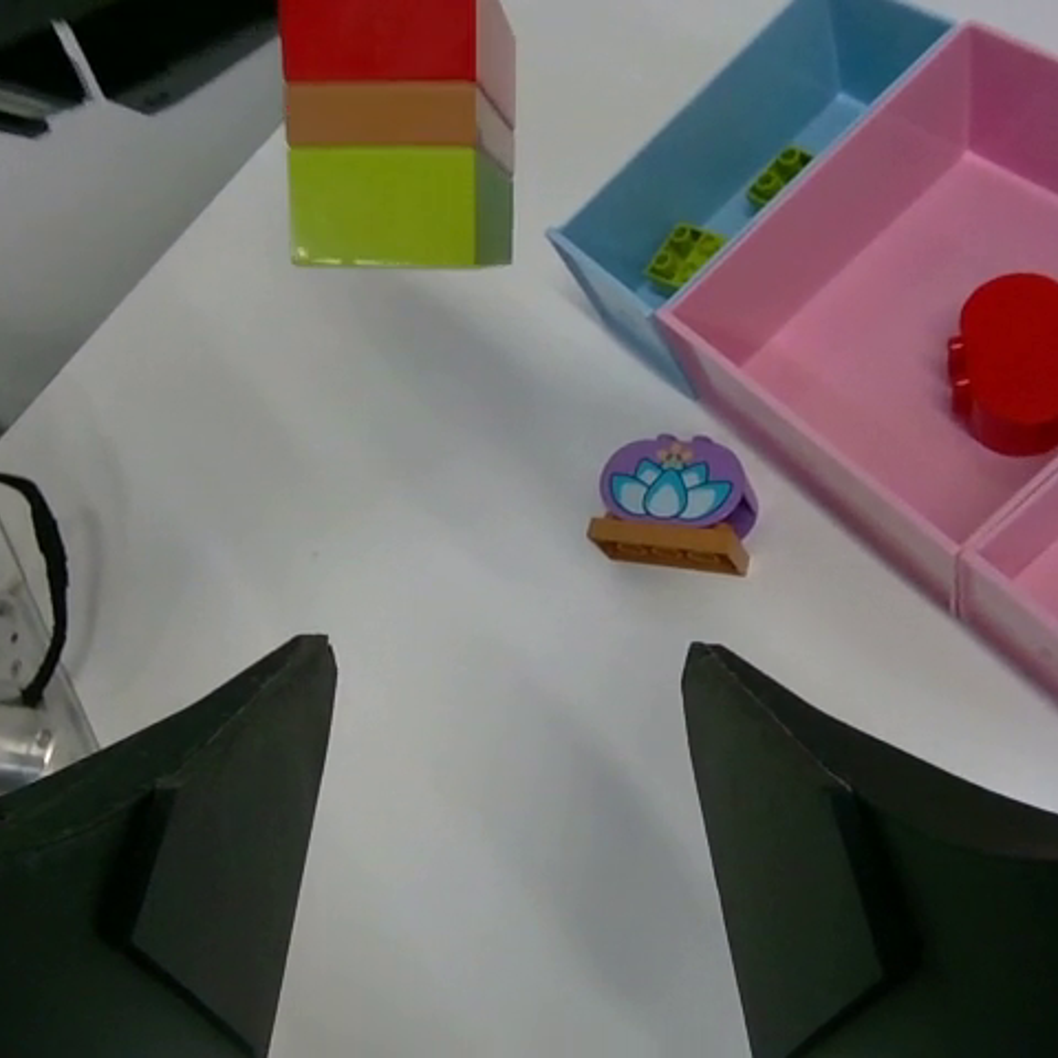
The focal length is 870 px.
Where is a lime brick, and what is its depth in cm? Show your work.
Location: (373, 208)
Edge pixels: (401, 148), (401, 265)
Size in the image = 265 - 148 = 117 px
Physical size ≈ 1.9 cm
Depth = focal length · physical size / size in the image = 870 · 1.9 / 117 = 14.1 cm
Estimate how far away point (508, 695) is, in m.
0.400
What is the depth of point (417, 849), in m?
0.392
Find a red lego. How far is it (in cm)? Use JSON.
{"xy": [333, 38], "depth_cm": 13.8}
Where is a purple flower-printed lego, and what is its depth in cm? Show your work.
Location: (666, 479)
Edge pixels: (605, 469), (751, 491)
Size in the image = √((751 - 605)² + (491 - 469)²) = 148 px
Physical size ≈ 6.4 cm
Depth = focal length · physical size / size in the image = 870 · 6.4 / 148 = 37.6 cm
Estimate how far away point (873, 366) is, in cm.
37.7
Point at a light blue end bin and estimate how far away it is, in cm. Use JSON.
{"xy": [827, 56], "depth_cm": 40.7}
